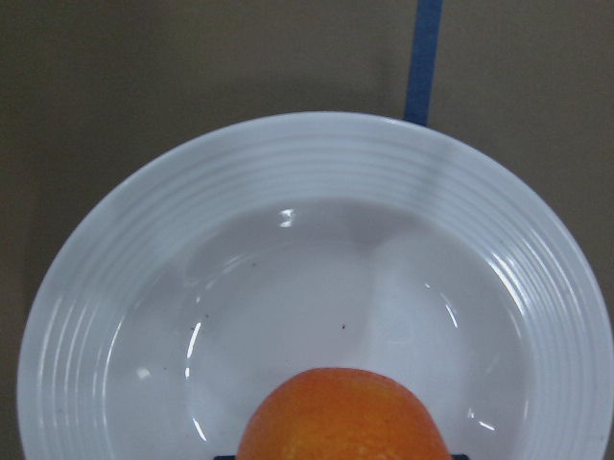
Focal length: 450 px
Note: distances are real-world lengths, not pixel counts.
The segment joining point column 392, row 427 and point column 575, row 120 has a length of 151 mm.
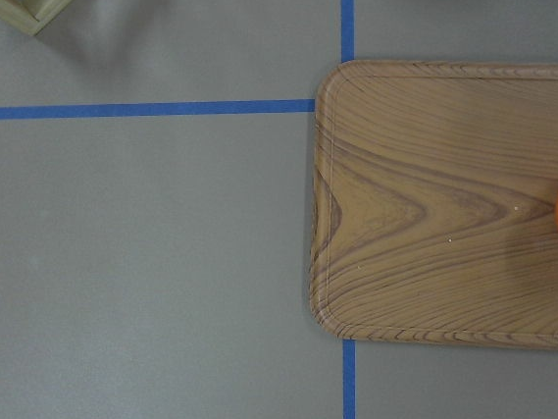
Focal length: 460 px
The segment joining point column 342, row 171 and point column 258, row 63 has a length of 109 mm.
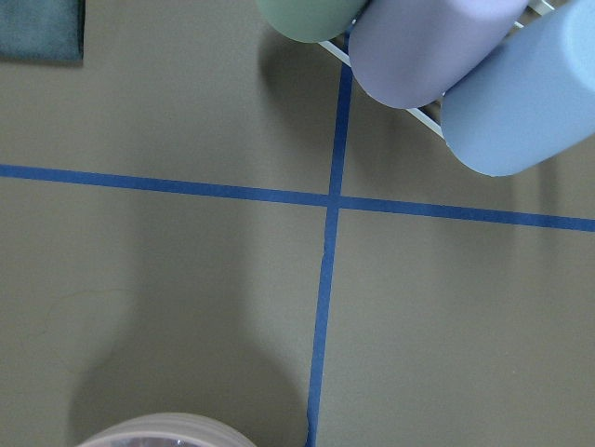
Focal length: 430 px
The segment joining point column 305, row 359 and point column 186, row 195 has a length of 168 mm.
